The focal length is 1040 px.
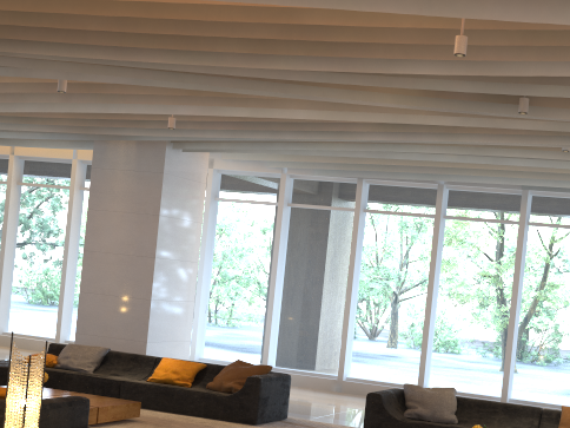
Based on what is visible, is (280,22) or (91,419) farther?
(91,419)

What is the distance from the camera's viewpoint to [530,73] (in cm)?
791

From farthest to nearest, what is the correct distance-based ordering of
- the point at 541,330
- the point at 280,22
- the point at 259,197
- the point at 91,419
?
the point at 259,197 > the point at 541,330 > the point at 91,419 > the point at 280,22

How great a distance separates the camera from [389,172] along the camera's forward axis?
16.6m

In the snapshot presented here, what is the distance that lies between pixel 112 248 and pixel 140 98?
4207 mm

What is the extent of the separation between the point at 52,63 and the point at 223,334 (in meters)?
8.60

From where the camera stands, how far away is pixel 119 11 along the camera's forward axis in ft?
29.1

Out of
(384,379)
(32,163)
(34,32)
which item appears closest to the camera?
(34,32)

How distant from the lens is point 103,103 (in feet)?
41.6

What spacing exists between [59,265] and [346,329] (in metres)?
5.84

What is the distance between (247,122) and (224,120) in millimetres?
305

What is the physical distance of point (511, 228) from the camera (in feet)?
53.1

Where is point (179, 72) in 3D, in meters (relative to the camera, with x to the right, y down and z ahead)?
(-0.96, -1.31, 10.11)

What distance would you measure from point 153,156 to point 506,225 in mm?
5487

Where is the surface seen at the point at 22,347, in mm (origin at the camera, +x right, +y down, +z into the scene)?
(-4724, 2443, 19620)

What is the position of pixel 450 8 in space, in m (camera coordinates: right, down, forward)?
(1.03, -1.27, 6.56)

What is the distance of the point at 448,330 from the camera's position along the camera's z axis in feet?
54.0

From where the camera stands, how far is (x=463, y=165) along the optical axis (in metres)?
15.4

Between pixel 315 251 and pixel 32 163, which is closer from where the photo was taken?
pixel 315 251

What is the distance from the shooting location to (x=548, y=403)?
15.6 meters

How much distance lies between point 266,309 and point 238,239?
4.31 feet

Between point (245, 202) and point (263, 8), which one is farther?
point (245, 202)

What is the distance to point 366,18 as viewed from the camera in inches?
319
